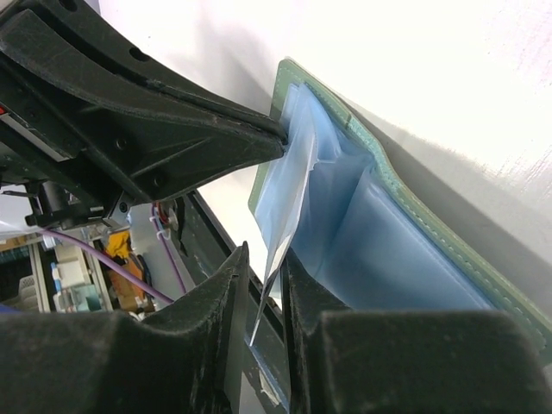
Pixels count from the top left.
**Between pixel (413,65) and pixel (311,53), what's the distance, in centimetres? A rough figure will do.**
It's about 5 centimetres.

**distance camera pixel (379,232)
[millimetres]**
The camera is 130 millimetres from pixel (379,232).

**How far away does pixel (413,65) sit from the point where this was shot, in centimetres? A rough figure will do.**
Maybe 11 centimetres.

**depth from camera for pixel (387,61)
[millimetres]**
Somewhere near 123 millimetres.

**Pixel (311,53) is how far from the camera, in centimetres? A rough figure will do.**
It's 15 centimetres away.

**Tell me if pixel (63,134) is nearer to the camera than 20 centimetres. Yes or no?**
Yes

